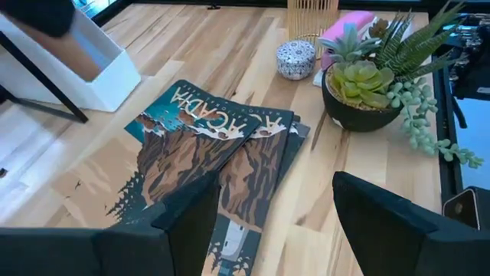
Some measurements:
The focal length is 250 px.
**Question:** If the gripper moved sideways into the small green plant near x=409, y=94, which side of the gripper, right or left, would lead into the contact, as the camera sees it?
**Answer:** right

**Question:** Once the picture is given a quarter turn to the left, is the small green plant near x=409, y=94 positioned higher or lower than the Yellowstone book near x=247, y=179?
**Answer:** higher

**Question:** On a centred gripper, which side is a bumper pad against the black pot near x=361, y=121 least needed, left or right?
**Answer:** left

